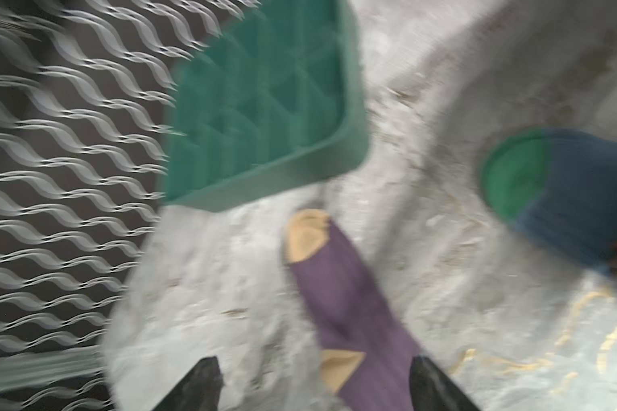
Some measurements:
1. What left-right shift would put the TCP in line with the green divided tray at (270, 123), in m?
0.053 m to the left
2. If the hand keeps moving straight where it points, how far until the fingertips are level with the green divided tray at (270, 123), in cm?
about 29.0 cm
